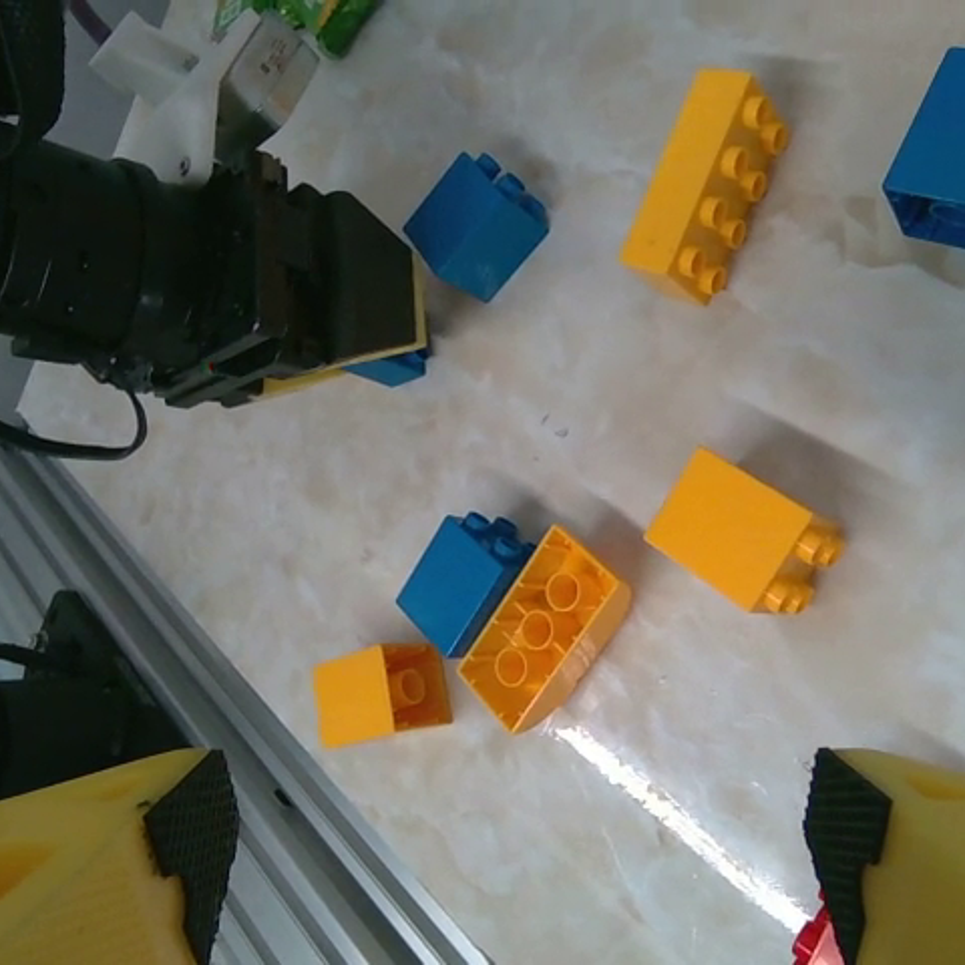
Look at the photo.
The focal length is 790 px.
Operator: Viewed upside down, would the yellow brick at (744,537) look lower in the photo than the orange-yellow lego at (726,141)? Return JSON.
Robot: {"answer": "no"}
Operator: Which side should I shove the yellow brick at (744,537) from, right or left, so it slides out of the frame across the more distant side edge? Return JSON.
Robot: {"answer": "right"}
Operator: Which side of the image, left or right, is nearer to the yellow brick at (744,537)? Return JSON.
Robot: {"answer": "right"}
